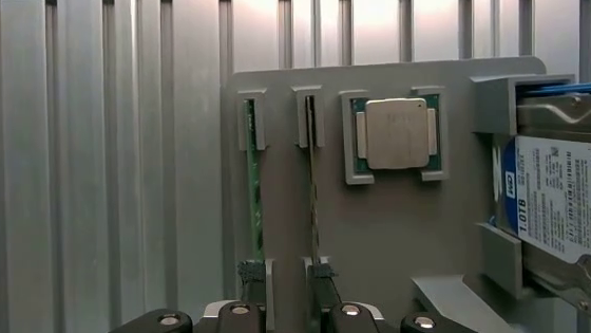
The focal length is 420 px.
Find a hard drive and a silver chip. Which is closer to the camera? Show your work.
Hard drive: at (564, 190), depth ~ 19.8 cm
Silver chip: at (398, 132), depth ~ 25.6 cm
Compare the depths: 19.8 < 25.6
Closer to the camera: hard drive
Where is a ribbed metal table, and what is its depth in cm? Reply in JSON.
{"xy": [88, 181], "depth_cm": 28.3}
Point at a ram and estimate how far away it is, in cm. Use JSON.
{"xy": [311, 201], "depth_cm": 26.7}
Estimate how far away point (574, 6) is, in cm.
27.3
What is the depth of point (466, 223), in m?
0.27
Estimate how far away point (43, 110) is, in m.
0.28
